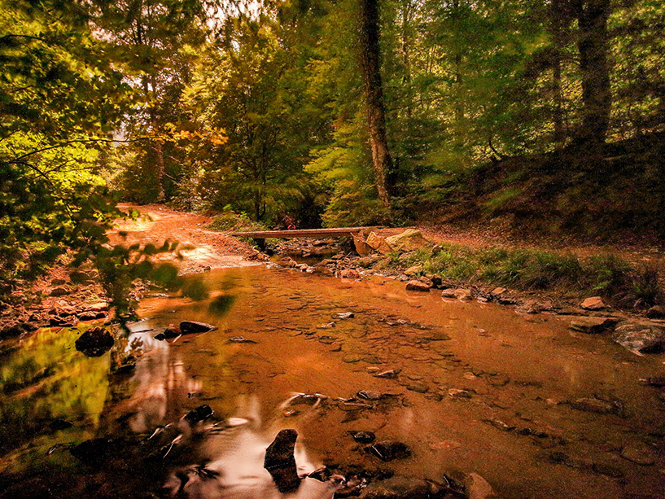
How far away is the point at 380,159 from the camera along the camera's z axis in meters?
12.4

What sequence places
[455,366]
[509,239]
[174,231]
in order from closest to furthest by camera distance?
[455,366], [509,239], [174,231]

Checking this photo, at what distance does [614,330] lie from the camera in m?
4.46

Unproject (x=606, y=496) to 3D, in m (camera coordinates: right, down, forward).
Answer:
(1.55, 1.40, 1.92)

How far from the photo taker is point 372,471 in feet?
6.90

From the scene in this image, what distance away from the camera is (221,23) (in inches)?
114

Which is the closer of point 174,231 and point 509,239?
point 509,239

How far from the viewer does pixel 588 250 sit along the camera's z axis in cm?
698

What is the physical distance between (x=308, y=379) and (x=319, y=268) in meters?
7.00

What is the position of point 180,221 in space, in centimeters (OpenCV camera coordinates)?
(-789, -143, 1637)

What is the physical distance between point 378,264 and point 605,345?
566 cm

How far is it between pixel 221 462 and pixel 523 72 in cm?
1001

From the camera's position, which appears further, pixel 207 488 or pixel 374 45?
pixel 374 45

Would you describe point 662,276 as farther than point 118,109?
Yes

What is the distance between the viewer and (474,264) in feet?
24.1

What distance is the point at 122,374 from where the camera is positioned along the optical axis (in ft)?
11.4

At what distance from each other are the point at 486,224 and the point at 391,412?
30.2ft

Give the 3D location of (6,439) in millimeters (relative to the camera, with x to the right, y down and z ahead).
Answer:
(-2469, 1442, 2335)

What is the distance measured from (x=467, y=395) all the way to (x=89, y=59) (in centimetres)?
381

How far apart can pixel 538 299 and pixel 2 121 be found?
7.17m

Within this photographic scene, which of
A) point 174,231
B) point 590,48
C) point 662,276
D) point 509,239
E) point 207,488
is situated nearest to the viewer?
point 207,488

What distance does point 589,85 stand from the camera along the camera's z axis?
7181 mm

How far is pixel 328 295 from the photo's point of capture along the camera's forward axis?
694 cm
